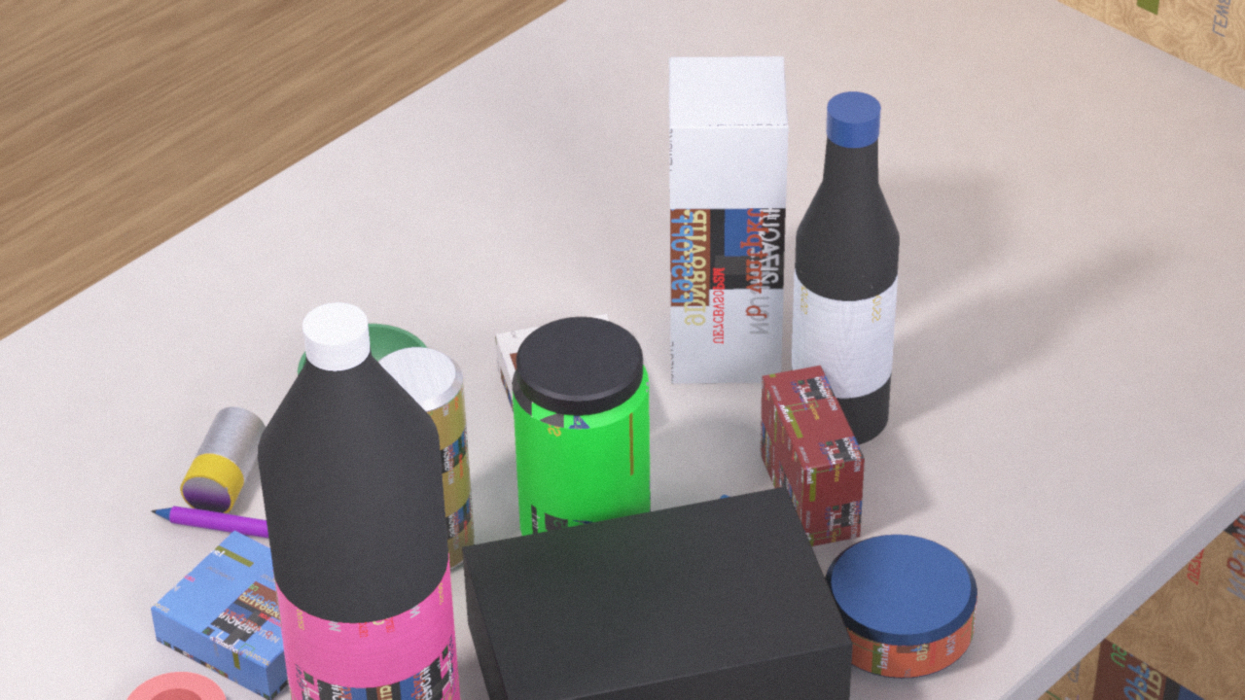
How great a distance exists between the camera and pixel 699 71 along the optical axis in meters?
1.650

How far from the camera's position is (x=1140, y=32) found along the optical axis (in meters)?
2.004

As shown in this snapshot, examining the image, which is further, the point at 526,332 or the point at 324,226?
the point at 324,226

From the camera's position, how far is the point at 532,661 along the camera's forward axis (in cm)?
148.4

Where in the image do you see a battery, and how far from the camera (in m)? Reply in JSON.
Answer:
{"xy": [223, 461], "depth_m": 1.649}

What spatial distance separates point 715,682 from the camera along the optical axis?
1.484 meters

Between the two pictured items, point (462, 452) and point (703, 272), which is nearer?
point (462, 452)

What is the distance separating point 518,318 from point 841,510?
0.920 ft

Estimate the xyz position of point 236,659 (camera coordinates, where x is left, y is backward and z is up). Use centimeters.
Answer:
(21.1, -154.4, -17.0)

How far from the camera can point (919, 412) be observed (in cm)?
171.7

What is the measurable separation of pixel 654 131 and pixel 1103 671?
74.1cm

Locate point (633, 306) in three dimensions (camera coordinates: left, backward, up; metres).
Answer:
(-0.007, -1.796, 0.028)

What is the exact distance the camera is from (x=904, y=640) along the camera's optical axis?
1532mm

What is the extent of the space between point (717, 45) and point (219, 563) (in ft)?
2.018

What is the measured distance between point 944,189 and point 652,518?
0.427 metres

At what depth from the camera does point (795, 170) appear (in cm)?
190.0

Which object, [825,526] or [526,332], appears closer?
[825,526]

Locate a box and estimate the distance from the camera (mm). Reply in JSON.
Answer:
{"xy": [812, 453], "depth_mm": 1598}

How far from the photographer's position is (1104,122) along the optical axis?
1.936 metres
